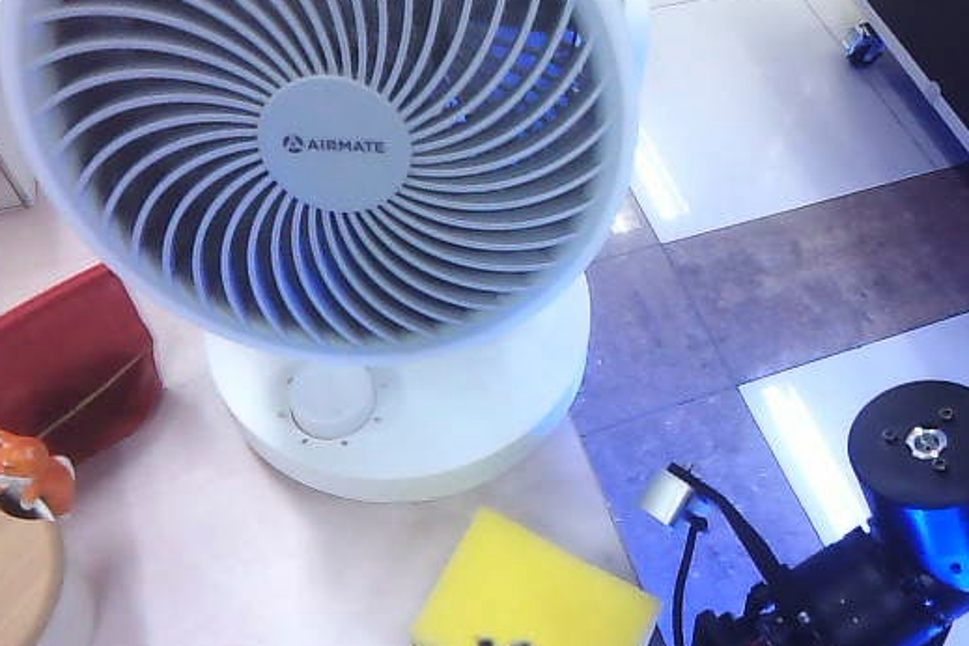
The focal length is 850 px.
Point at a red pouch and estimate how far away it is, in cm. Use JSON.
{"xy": [56, 365], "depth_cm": 41.0}
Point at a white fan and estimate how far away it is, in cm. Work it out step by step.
Pixel: (329, 148)
Opposite edges: (45, 183), (626, 183)
Apparent size = 626 - 45 = 581 px
Real size ≈ 18.4 cm
Depth = focal length × real size / apparent size = 850 × 18.4 / 581 = 26.9 cm
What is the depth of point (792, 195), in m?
1.62
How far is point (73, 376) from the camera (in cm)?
42.1
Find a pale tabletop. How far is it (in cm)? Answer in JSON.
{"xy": [217, 617], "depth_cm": 41.2}
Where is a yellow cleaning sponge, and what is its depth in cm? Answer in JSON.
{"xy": [536, 622], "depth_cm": 39.3}
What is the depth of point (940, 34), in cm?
159.3
